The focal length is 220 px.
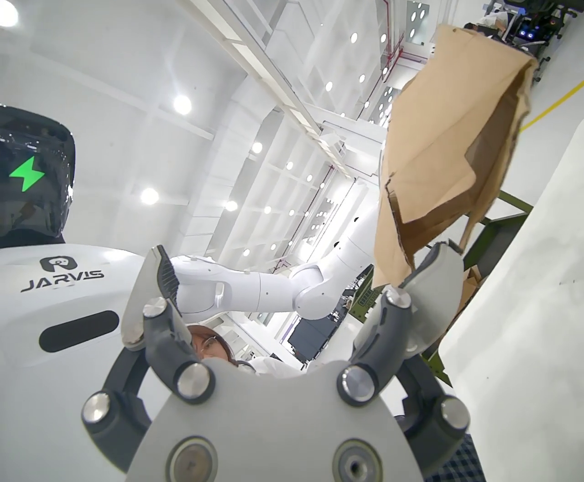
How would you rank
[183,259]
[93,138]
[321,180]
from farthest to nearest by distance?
1. [321,180]
2. [93,138]
3. [183,259]

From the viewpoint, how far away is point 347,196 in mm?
7035

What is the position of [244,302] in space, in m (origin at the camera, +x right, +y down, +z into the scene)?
(-0.092, 0.142, 0.450)

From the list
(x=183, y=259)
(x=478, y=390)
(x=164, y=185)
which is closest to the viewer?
(x=478, y=390)

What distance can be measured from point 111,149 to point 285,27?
11.909ft

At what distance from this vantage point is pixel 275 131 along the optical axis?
509.9 cm

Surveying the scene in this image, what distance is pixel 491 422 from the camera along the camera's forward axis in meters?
0.250

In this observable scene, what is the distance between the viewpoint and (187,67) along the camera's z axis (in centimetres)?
331.4

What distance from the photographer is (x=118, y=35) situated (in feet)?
7.930

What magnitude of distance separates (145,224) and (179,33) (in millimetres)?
3148

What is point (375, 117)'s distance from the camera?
6499mm

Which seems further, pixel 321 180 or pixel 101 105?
pixel 321 180

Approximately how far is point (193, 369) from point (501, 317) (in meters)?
0.495

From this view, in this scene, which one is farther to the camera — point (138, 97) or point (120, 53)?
point (138, 97)

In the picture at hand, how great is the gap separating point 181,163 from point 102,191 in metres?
1.356

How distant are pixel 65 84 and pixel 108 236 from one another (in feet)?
7.561

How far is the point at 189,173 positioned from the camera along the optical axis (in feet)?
13.809

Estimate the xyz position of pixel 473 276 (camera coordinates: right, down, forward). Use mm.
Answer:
(719, 165, 802)

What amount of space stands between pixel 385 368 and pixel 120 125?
13.827 feet

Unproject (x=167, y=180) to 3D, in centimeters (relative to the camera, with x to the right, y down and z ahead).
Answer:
(-225.6, -98.8, 396.7)

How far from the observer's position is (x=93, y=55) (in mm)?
2355

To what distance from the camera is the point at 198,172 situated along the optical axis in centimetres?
433.6
